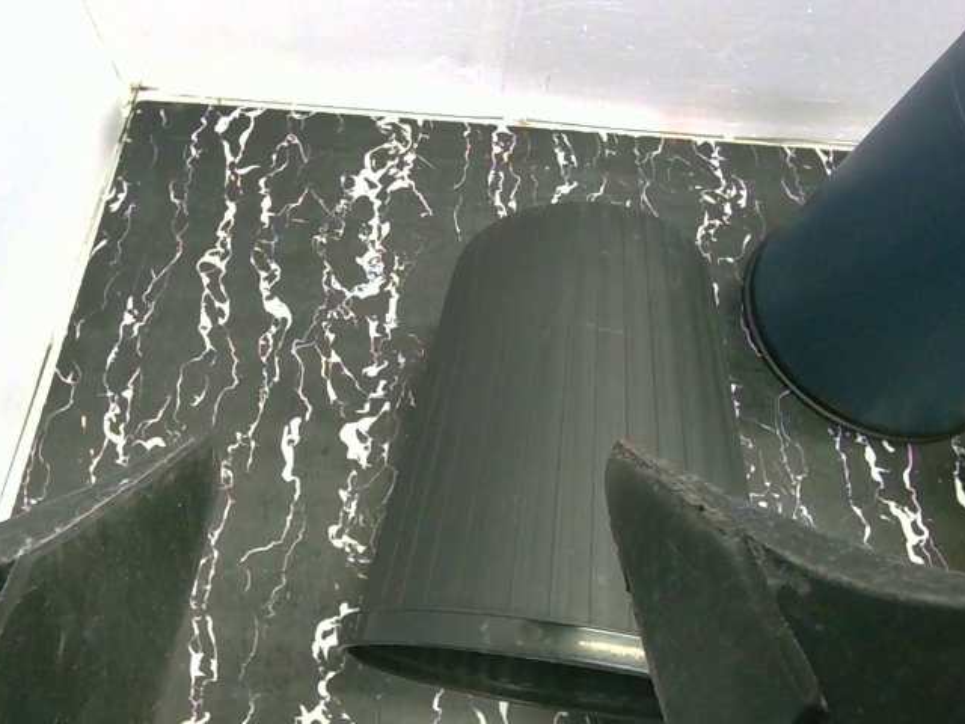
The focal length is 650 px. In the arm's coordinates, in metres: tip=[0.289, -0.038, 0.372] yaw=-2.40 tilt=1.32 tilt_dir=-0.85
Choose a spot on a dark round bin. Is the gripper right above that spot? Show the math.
Dark round bin: at (906, 282)
Going straight down, the gripper lands at: (393, 566)
Gap right in the image ≈ 0.341 m
Gap up in the image ≈ 0.191 m
Image right, in the arm's axes = (cos(yaw), sin(yaw)) = (cos(-2.40), sin(-2.40)) = (-0.737, -0.675)
Image up, in the arm's axes = (-sin(yaw), cos(yaw)) = (0.675, -0.737)
Move = gap right · image right + gap up · image up = 0.341 · (-0.737, -0.675) + 0.191 · (0.675, -0.737) = (-0.122, -0.371) m
Goal = tip + move = (0.289, -0.038) + (-0.122, -0.371) = (0.167, -0.409) m
Length of the move = √((-0.122)² + (-0.371)²) = 0.391 m
Lined up (within 0.02 m)? 0.391 ≥ 0.02, so no
